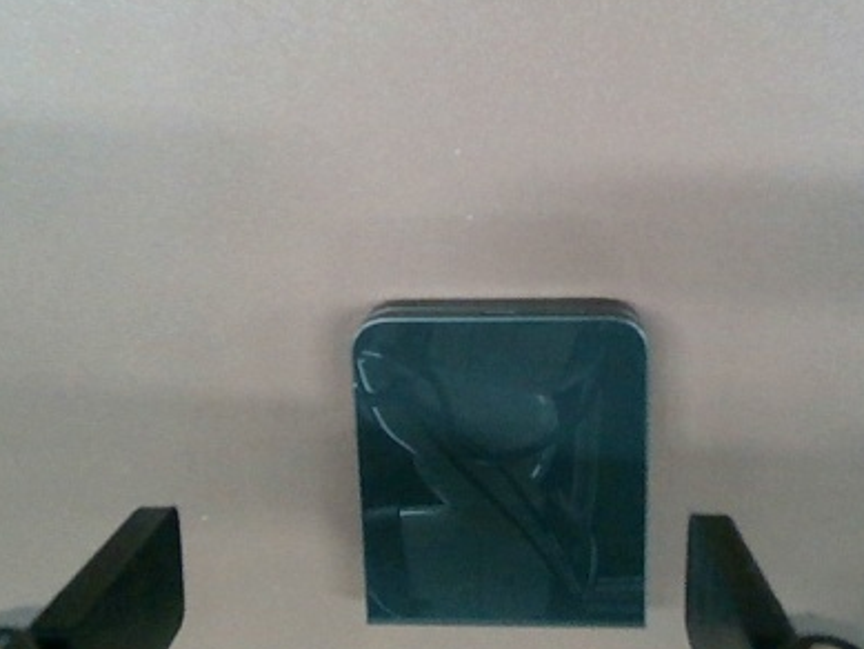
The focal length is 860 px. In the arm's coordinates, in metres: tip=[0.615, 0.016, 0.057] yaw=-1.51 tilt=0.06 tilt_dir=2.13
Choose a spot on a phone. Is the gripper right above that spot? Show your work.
Phone: pixel (503, 465)
Going straight down, the gripper lands at: (462, 440)
Error right in the picture ≈ 0.011 m
Error up in the picture ≈ -0.007 m
Picture right, in the arm's axes = (cos(yaw), sin(yaw)) = (cos(-1.51), sin(-1.51)) = (0.061, -0.998)
Picture up, in the arm's axes = (-sin(yaw), cos(yaw)) = (0.998, 0.061)
Move = error right · picture right + error up · picture up = 0.011 · (0.061, -0.998) + (-0.007) · (0.998, 0.061) = (-0.006, -0.011) m
New position = tip + move = (0.615, 0.016) + (-0.006, -0.011) = (0.609, 0.005) m
Length of the move = √((-0.006)² + (-0.011)²) = 0.013 m
Lined up (within 0.02 m)? 0.013 < 0.02, so yes
